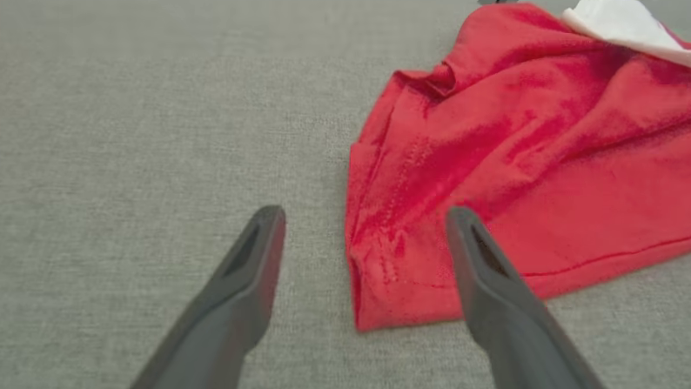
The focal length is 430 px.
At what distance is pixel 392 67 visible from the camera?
0.855ft

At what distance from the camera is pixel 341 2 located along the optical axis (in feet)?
1.10

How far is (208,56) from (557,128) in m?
0.20

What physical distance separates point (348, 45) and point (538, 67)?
119 mm

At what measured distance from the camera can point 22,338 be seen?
146mm

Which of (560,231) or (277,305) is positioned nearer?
(277,305)

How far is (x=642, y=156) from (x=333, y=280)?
0.17 metres

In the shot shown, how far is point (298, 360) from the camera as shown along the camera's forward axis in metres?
0.14

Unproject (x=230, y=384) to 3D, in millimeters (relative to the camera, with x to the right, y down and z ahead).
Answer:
(-19, 31, 72)

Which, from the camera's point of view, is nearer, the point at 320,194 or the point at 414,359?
the point at 414,359

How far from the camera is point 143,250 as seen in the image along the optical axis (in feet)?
0.55

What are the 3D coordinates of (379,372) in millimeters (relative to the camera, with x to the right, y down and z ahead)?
(11, 60, 143)

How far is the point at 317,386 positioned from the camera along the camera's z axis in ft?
0.46

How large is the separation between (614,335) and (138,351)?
0.561 ft

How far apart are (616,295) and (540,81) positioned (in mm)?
121

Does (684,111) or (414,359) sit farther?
(684,111)

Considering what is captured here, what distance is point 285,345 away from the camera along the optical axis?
147mm

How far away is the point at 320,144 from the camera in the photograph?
20.9 centimetres

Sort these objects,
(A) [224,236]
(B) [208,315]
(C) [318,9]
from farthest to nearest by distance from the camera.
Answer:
(C) [318,9], (A) [224,236], (B) [208,315]

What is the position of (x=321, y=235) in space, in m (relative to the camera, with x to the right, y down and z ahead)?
(-0.010, 0.017, 0.174)

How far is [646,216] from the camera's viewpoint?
18.6 cm

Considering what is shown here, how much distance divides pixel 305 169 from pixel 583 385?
0.15 meters

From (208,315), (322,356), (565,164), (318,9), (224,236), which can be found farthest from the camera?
(318,9)
